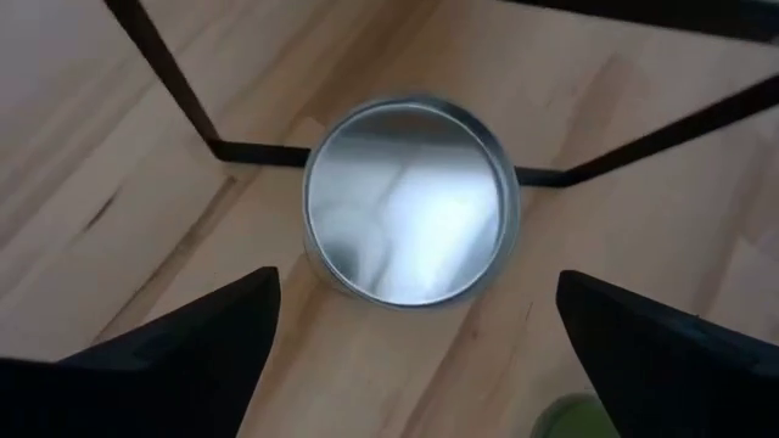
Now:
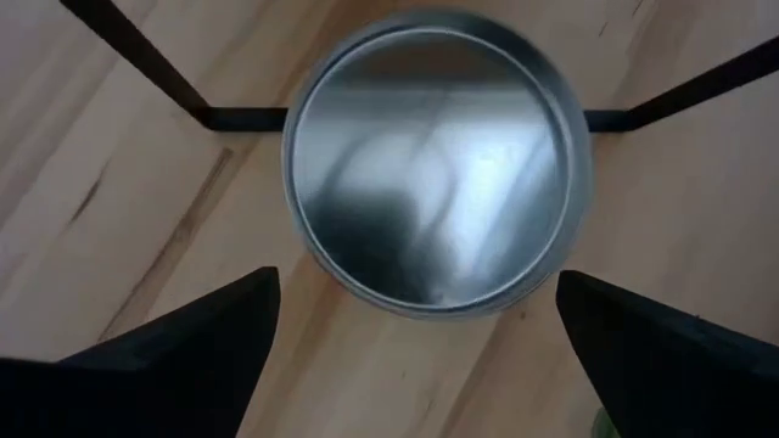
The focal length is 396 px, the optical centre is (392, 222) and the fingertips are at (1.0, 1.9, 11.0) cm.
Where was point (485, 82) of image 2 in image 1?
[449, 145]
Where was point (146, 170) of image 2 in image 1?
[158, 191]
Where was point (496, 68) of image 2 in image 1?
[456, 137]
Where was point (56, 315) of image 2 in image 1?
[59, 315]
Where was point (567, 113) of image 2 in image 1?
[506, 172]
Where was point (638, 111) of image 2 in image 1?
[572, 172]
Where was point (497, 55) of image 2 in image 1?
[459, 128]
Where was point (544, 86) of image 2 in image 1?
[491, 152]
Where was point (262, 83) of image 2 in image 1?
[269, 123]
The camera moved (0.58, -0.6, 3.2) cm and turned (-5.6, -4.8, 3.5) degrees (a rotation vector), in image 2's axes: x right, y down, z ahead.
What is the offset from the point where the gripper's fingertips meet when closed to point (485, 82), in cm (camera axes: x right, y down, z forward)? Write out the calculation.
Same point in image 1: (449, 145)
Lens distortion: small, but there's too little parallax to triangulate reliably
Depth by eye ≈ 9.0 cm
Right of the camera = (x - centre x) · depth / focal length = (485 - 392) · 9.0 / 396 = 2.1 cm
Down from the camera = (y - centre y) · depth / focal length = (82 - 222) · 9.0 / 396 = -3.2 cm
From the fingertips = (right, down, depth) - fingertips = (2.1, -3.2, 9.0) - (1.0, 1.9, 11.0) = (1.1, -5.1, -2.0) cm
Is that point where the fingertips would close? no
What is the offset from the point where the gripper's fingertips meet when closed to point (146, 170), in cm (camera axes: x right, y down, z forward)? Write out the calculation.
Same point in image 1: (158, 191)
Lens distortion: small
Corrected for the turn = (158, 191) rotated by (5.6, 4.8, -3.5) degrees = (196, 167)
Disparity in x = 196 - 146 = 50 px
Pixels from centre = 196 - 392 = -196 px
Depth = (focal length · move right - pixels from centre · move ahead) / disparity = (396 · 0.58 - (-196) · 3.2) / 50 = (229.68 - (-627.2)) / 50 = 856.88 / 50 = 17.1 cm
Right of the camera = (x - centre x) · depth / focal length = (146 - 392) · 17.1 / 396 = -10.6 cm
Down from the camera = (y - centre y) · depth / focal length = (170 - 222) · 17.1 / 396 = -2.2 cm
From the fingertips = (right, down, depth) - fingertips = (-10.6, -2.2, 17.1) - (1.0, 1.9, 11.0) = (-11.6, -4.1, 6.1) cm
Is that point where the fingertips would close? no
